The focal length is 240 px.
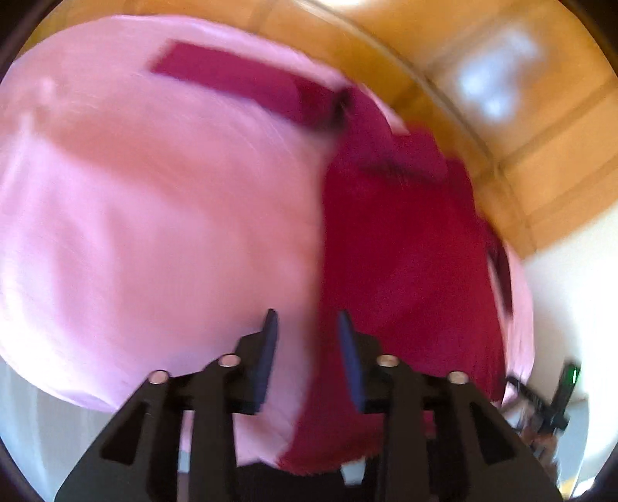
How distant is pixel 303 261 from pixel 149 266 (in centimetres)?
11.5

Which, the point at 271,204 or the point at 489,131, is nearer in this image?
the point at 271,204

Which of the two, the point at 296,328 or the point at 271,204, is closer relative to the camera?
the point at 296,328

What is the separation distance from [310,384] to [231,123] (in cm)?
25.1

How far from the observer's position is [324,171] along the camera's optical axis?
249 millimetres

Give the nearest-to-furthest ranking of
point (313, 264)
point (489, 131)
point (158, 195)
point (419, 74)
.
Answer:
point (158, 195) < point (313, 264) < point (419, 74) < point (489, 131)

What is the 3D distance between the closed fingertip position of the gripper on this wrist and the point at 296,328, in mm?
34

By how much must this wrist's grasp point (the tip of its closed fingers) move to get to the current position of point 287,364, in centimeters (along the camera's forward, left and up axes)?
(1.5, 1.3, -3.7)

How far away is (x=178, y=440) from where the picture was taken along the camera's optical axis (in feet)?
0.17

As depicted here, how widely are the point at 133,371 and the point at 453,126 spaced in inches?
28.29

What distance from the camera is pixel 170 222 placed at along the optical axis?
143mm

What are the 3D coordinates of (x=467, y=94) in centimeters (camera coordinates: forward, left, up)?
(37.0, -38.0, 38.7)

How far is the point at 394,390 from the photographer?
60mm

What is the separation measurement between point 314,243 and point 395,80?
18.65 inches

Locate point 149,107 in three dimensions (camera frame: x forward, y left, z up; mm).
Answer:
(167, 164, 154)

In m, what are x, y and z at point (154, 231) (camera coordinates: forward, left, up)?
(0.134, 0.102, 0.016)

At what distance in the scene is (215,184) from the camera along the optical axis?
0.18 meters

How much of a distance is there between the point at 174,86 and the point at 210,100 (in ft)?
0.18

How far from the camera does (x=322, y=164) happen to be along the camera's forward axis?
254 mm

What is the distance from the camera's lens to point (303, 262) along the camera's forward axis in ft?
0.61

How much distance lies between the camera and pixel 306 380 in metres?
0.15

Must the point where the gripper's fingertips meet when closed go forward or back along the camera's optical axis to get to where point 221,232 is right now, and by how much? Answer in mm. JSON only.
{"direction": "forward", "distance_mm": 32}

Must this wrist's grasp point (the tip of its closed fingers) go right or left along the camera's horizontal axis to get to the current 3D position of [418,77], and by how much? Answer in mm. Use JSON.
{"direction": "right", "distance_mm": 249}

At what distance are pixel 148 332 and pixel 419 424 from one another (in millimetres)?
137

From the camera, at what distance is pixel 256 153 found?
21.2 cm

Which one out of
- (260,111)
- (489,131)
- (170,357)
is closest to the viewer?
(170,357)

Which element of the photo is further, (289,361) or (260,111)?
(260,111)
